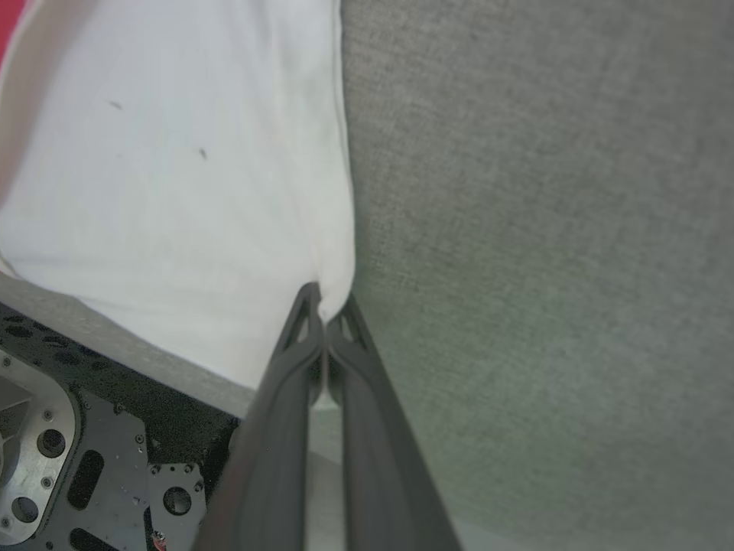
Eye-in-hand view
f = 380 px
Q: Depth estimate for the spot at <408, 208>, please. (in inches) Round it.
A: 4 inches
Q: How far from the camera would you say the spot at <253, 31> is in inches? Round it.
A: 4 inches
Q: Looking at this photo, what's the depth of the spot at <211, 250> in inches? Round it.
A: 5 inches
Q: Compute the norm of the vector from the spot at <127, 66> to the spot at <302, 57>. (in inches) Round it.
A: 2 inches
